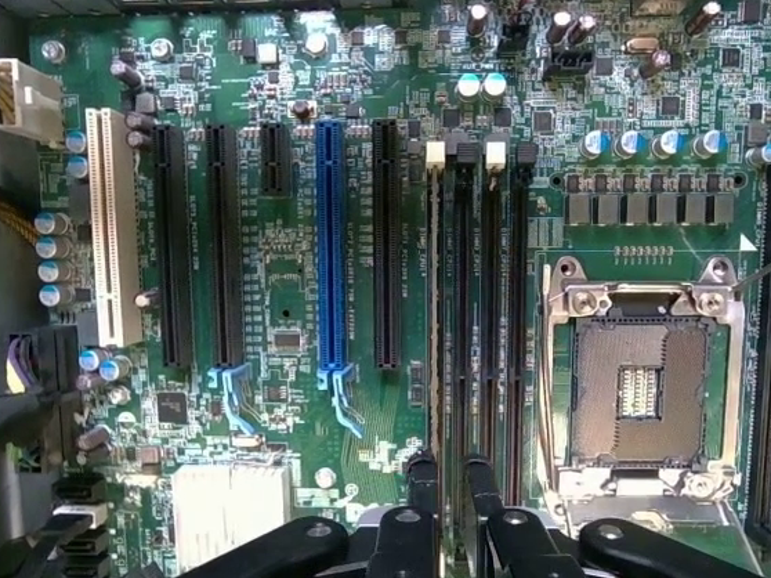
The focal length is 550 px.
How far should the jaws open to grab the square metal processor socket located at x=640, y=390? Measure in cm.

4.8

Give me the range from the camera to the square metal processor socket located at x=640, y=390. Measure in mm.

206

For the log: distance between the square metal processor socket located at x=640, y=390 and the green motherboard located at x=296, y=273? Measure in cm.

13.9

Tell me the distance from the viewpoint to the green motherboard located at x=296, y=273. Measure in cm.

20.9

